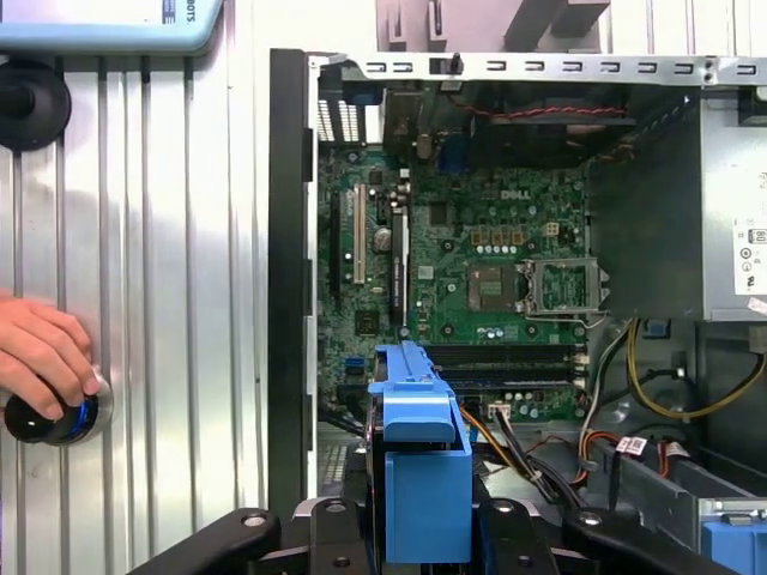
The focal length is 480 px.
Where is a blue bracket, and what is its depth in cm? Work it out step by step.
Position in the image: (427, 479)
Opposite edges: (385, 457), (470, 448)
Size in the image = sqrt((470 - 385)^2 + (457 - 448)^2) = 85 px
True size ≈ 2.1 cm
Depth = focal length * true size / size in the image = 480 * 2.1 / 85 = 11.9 cm
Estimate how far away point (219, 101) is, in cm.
44.3
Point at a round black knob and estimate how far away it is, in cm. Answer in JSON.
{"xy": [28, 425], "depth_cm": 37.9}
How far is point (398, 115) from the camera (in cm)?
34.3
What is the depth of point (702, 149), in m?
0.286
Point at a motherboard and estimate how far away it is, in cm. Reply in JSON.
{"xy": [470, 266], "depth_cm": 42.0}
